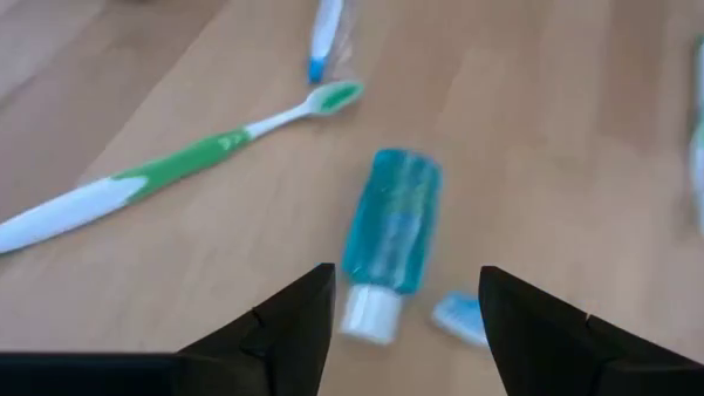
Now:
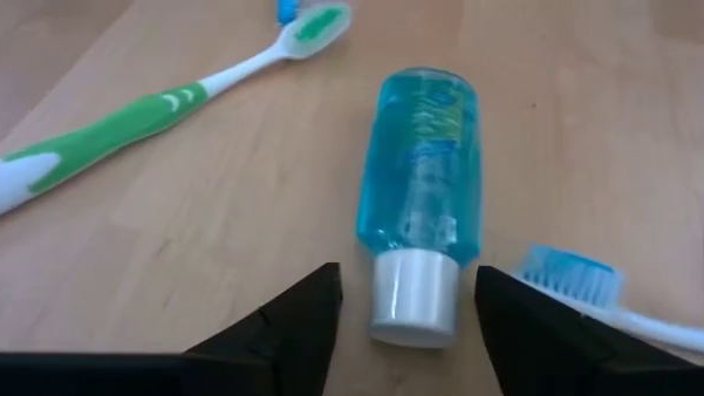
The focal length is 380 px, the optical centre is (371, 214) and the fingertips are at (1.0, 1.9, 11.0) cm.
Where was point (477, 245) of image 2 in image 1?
[416, 288]
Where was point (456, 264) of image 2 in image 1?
[402, 298]
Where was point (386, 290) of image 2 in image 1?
[356, 309]
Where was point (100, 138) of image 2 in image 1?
[174, 168]
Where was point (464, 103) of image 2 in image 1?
[430, 183]
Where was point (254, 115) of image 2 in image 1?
[283, 156]
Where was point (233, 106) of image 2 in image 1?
[268, 147]
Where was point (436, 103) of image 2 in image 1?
[410, 182]
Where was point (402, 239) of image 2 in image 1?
[369, 278]
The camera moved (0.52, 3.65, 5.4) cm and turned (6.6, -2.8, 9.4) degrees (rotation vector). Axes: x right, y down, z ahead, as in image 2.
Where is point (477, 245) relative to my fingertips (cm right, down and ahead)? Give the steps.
Same point in image 1: (416, 288)
Lens distortion: small
Corrected for the turn = (416, 288) rotated by (-6.6, 2.8, -9.4) degrees = (452, 325)
Parallax in y = 325 − 245 = 80 px
Pixels from centre = 325 − 214 = 111 px
Depth = (focal length × move down − pixels from centre × move ahead) ÷ parallax = (380 × 3.65 − 111 × 5.4) ÷ 80 = (1387 − 599.4) ÷ 80 = 787.6 ÷ 80 = 9.8 cm
Right of the camera = (x − centre x) × depth ÷ focal length = (477 − 371) × 9.8 ÷ 380 = 2.7 cm
Down from the camera = (y − centre y) × depth ÷ focal length = (245 − 214) × 9.8 ÷ 380 = 0.8 cm
Offset = (right, down, depth) − fingertips = (2.7, 0.8, 9.8) − (1.0, 1.9, 11.0) = (1.7, -1.1, -1.2) cm
Would closing now pinch that exact spot? maybe
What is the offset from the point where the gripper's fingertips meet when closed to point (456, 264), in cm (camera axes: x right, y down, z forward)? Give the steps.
Same point in image 1: (402, 298)
Lens distortion: small
Corrected for the turn = (402, 298) rotated by (-6.6, 2.8, -9.4) degrees = (440, 338)
Parallax in y = 338 − 264 = 74 px
Pixels from centre = 338 − 214 = 124 px
Depth = (focal length × move down − pixels from centre × move ahead) ÷ parallax = (380 × 3.65 − 124 × 5.4) ÷ 74 = (1387 − 669.6) ÷ 74 = 717.4 ÷ 74 = 9.7 cm
Right of the camera = (x − centre x) × depth ÷ focal length = (456 − 371) × 9.7 ÷ 380 = 2.2 cm
Down from the camera = (y − centre y) × depth ÷ focal length = (264 − 214) × 9.7 ÷ 380 = 1.3 cm
Offset = (right, down, depth) − fingertips = (2.2, 1.3, 9.7) − (1.0, 1.9, 11.0) = (1.2, -0.6, -1.3) cm
Would closing now pinch that exact spot? maybe
